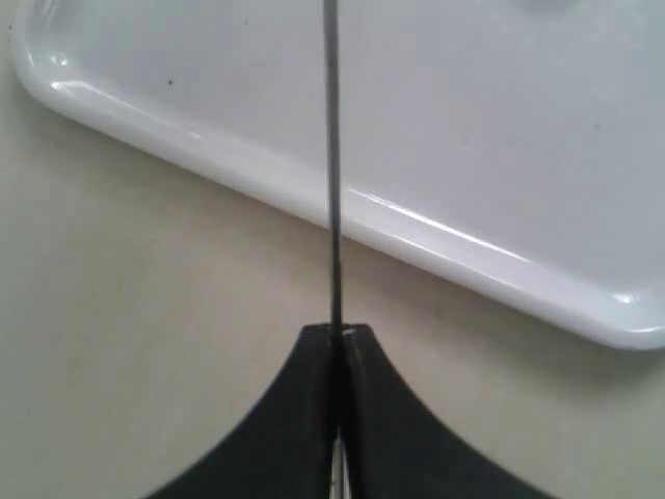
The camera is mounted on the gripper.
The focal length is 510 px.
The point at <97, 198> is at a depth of 19.0 centimetres.
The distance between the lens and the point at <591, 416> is 16.8 centimetres.
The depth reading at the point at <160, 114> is 18.9 centimetres.
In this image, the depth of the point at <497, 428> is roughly 17.0 centimetres.
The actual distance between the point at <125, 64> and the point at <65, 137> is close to 3.5 centimetres.
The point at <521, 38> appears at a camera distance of 18.2 centimetres.
